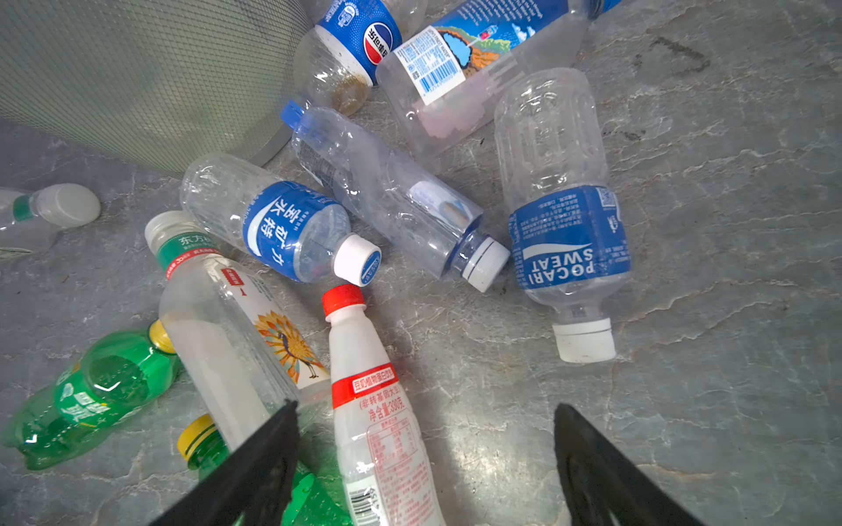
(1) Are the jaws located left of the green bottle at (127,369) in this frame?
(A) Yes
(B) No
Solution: (B)
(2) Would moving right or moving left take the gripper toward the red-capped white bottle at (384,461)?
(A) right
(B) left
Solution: (B)
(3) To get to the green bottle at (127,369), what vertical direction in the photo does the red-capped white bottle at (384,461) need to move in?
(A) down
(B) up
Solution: (B)
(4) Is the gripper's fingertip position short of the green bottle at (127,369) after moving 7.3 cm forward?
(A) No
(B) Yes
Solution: (B)
